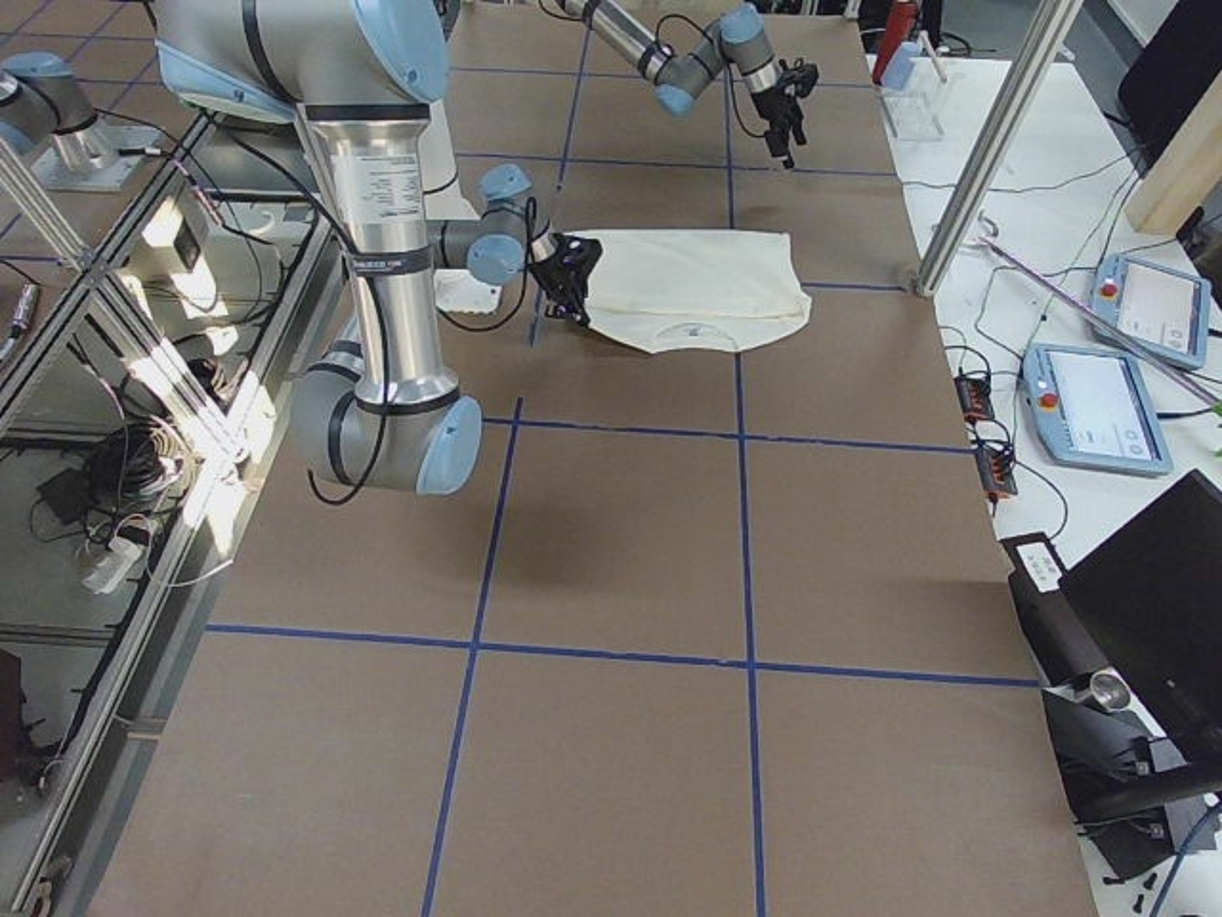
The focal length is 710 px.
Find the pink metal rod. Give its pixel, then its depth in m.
(1102, 318), 1.502 m
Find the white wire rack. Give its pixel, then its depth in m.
(913, 109), 2.007 m
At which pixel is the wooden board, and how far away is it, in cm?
(1186, 174), 159.2 cm
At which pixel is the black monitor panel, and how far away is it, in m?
(1150, 587), 0.865 m
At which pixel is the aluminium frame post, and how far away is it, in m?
(1051, 33), 1.013 m
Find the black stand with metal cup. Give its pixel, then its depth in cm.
(1137, 805), 94.5 cm
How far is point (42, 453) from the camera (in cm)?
206.8
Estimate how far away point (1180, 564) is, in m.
0.82
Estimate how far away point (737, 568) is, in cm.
109.1
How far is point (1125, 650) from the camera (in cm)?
93.8
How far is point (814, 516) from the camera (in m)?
1.14
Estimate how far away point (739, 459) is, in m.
1.21
